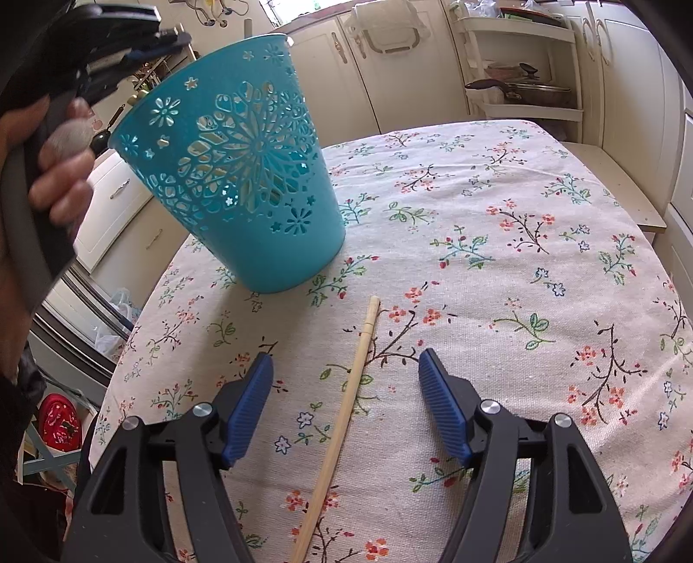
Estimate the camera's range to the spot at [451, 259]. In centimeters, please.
15.5

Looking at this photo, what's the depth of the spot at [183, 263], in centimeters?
27.6

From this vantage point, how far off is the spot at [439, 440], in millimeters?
94

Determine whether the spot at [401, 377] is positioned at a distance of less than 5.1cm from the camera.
no

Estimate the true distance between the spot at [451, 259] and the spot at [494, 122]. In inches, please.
10.3

